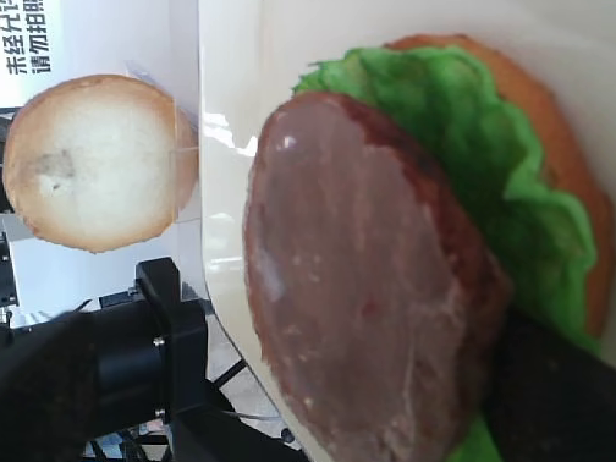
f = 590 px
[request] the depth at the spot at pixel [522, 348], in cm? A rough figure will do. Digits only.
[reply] 10
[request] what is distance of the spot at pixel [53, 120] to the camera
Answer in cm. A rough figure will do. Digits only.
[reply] 28
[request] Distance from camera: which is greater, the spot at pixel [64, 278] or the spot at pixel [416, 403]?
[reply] spot at pixel [64, 278]
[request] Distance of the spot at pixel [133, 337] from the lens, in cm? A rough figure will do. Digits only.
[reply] 45
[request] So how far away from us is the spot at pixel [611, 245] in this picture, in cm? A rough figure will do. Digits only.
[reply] 12
